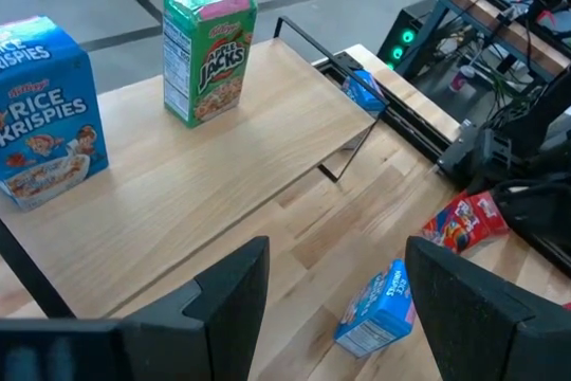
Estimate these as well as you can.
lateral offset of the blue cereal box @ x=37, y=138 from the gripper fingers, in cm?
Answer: left 19.6 cm
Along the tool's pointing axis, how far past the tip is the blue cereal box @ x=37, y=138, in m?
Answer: 0.131 m
